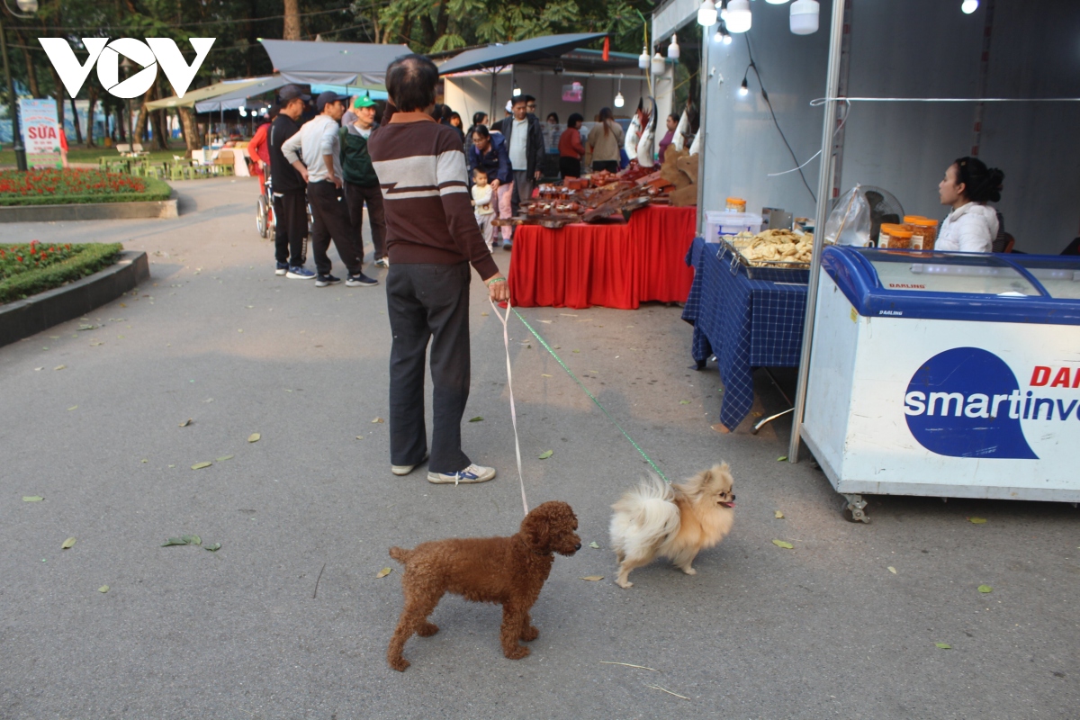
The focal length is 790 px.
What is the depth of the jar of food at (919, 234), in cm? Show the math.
Endpoints: (920, 216), (920, 250)
True size ≈ 21.6 cm
Apparent size = 250 - 216 = 34 px
Distance from the camera = focal length * true size / apparent size = 790 * 21.6 / 34 = 501.9 cm
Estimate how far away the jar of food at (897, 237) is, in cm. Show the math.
Endpoints: (879, 235), (912, 235)
True size ≈ 20.8 cm
Apparent size = 912 - 879 = 33 px
Distance from the camera = focal length * true size / apparent size = 790 * 20.8 / 33 = 497.9 cm
